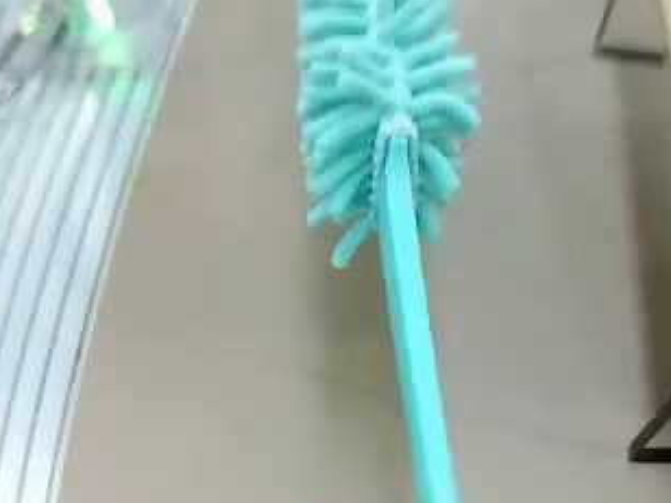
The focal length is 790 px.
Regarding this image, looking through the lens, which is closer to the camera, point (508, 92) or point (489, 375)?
point (489, 375)

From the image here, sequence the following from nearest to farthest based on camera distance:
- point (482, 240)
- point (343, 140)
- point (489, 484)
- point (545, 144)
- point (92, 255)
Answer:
point (343, 140) → point (489, 484) → point (482, 240) → point (545, 144) → point (92, 255)

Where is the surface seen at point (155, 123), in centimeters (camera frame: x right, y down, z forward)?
(-16.1, -11.3, 68.0)

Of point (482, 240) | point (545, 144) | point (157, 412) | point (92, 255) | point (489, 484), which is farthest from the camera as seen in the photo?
point (92, 255)

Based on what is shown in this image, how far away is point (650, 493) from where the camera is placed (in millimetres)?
481

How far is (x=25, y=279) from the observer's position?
0.766 m

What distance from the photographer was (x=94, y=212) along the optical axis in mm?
805

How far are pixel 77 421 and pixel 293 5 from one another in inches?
17.48

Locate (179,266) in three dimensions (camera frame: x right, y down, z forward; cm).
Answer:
(-12.1, 1.1, 59.9)

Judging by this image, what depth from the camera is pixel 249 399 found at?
538 millimetres

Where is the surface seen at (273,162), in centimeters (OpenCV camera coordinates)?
(-5.2, -7.4, 64.7)

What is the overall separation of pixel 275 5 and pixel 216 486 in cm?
46.9

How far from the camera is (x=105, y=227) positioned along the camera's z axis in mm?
795

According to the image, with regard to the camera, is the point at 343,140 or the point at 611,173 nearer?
the point at 343,140

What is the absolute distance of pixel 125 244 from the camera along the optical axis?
0.612m

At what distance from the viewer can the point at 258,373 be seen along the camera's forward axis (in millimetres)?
548

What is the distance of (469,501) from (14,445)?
1.406 ft

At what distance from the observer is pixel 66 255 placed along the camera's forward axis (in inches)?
30.64

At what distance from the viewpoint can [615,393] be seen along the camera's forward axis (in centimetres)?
52.2

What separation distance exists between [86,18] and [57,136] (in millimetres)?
153

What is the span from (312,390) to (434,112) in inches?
11.09

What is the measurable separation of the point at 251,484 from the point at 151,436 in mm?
80

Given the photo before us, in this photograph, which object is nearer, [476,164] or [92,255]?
[476,164]
